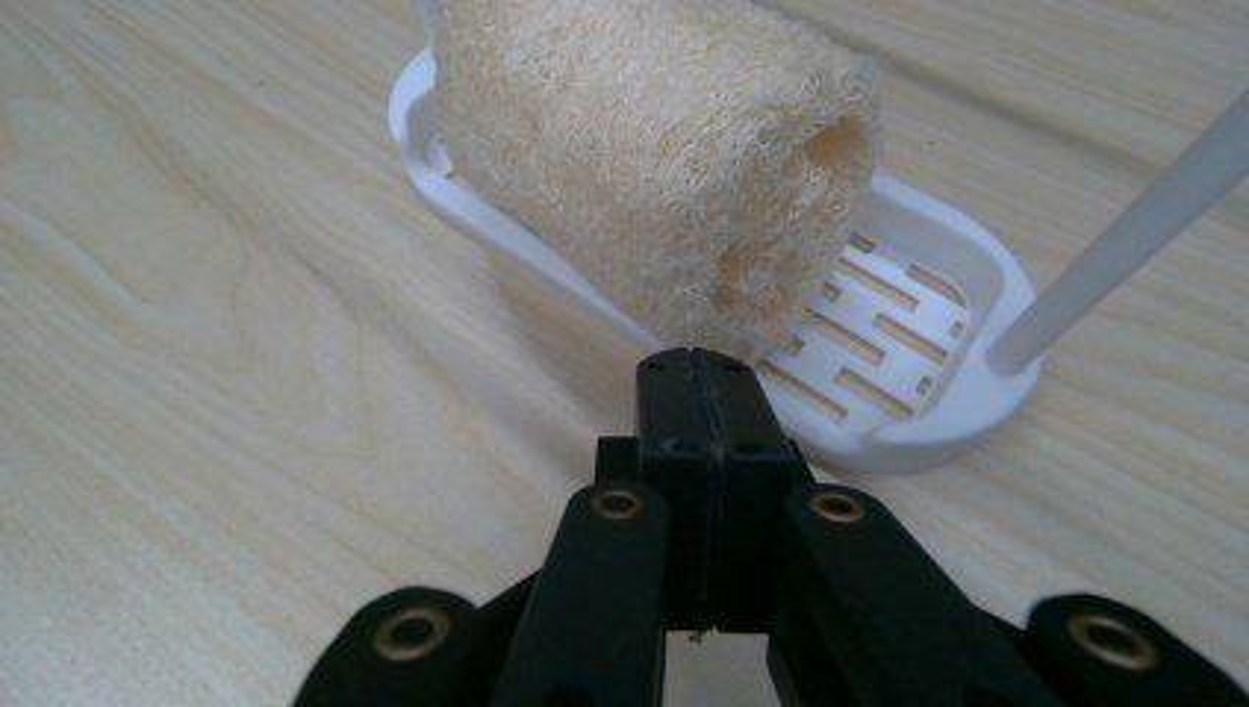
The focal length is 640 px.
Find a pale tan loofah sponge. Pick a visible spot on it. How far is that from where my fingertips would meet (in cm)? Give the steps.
Where the fingertips would meet: at (674, 390), depth ≈ 11.2 cm
Pale tan loofah sponge: at (661, 122), depth ≈ 9.9 cm
Forward = object depth - fingertip depth = 9.9 - 11.2 = -1.3 cm
Right of the fingertips ≈ -0.3 cm
Down from the fingertips ≈ -4.2 cm
Straight-line distance = √(forward² + right² + down²) = √((-1.3)² + (-0.3)² + (-4.2)²) = 4.4 cm
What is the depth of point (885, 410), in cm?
13.7
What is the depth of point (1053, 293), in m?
0.107
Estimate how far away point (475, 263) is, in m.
0.158
